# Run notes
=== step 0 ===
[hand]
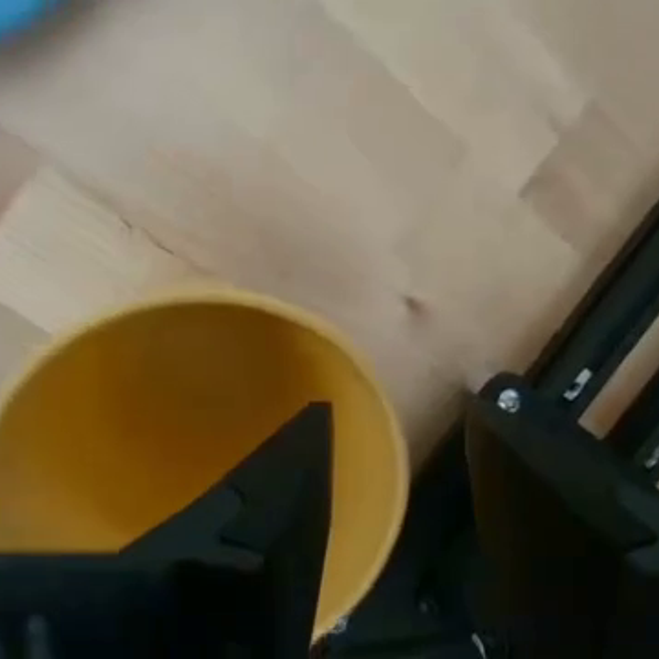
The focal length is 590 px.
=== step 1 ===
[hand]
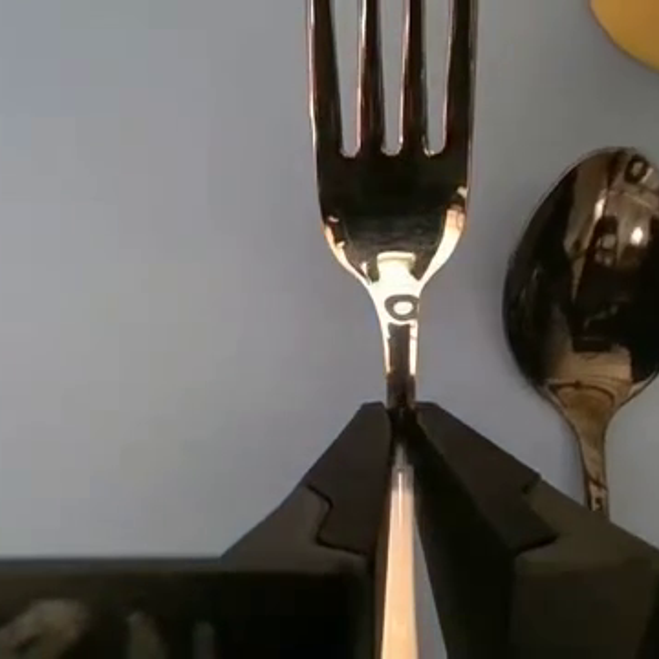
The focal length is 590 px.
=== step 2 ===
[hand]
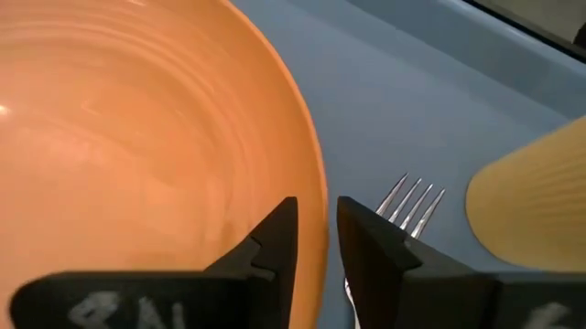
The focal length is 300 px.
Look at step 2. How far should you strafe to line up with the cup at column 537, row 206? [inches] right 3.6
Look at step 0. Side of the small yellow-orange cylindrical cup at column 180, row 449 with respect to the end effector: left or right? left
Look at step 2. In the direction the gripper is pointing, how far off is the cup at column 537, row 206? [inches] 0.4
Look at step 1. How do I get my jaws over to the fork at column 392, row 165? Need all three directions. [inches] left 0.2, then up 1.9, then forward 0.1
